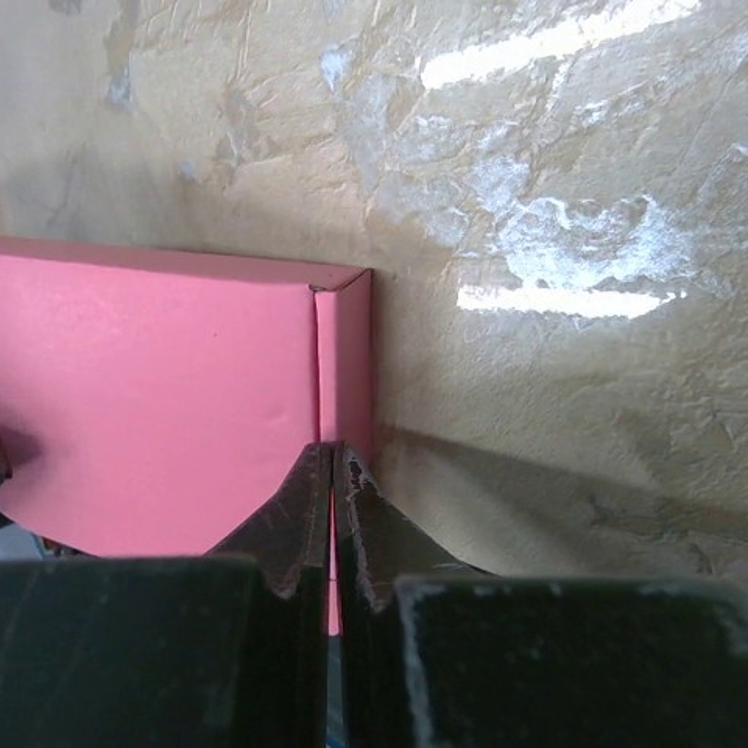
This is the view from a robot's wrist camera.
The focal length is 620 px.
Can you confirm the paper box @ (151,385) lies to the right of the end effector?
No
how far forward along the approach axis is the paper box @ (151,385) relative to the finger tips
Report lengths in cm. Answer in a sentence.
For the fingertips to be even with the paper box @ (151,385), the arm must advance 2.2cm.
